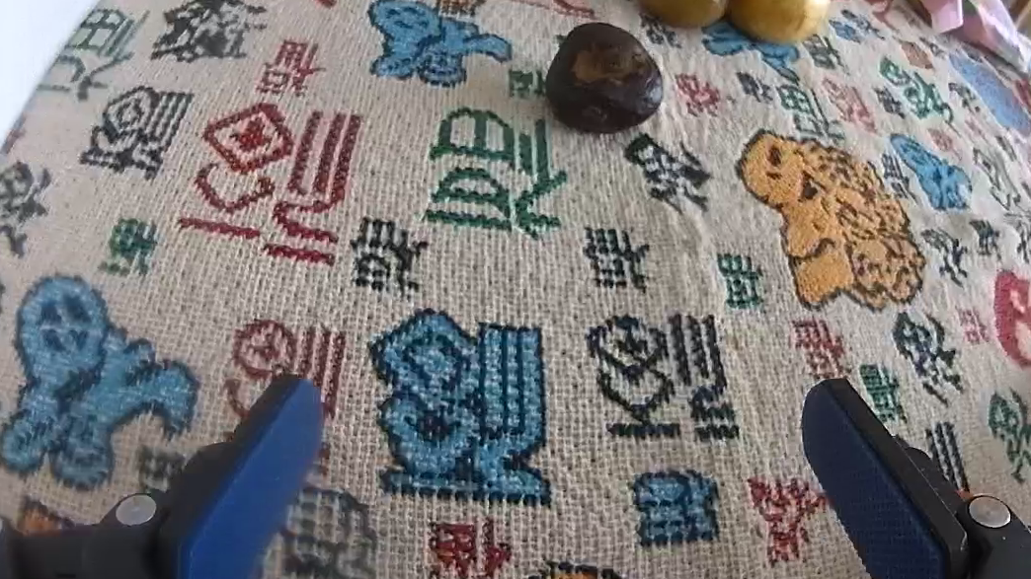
**Question:** Does the dark wrinkled fruit located at (601, 85) measure less than 2 centimetres from side to side? Return a boolean.
**Answer:** False

